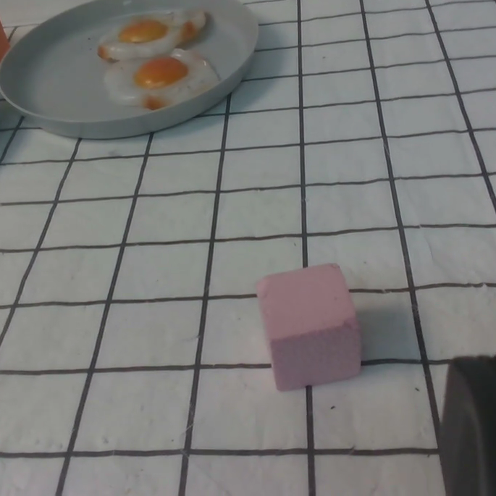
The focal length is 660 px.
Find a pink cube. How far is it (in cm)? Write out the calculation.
Position in the image: (306, 305)
Opposite edges: (299, 269), (322, 382)
Size in pixels = √((322 - 299)² + (382 - 269)²) = 115 px
Physical size ≈ 4.7 cm
Depth = focal length × physical size / size in pixels = 660 × 4.7 / 115 = 27.0 cm
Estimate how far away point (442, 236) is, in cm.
32.2
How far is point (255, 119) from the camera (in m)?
0.42
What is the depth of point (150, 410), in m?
0.27
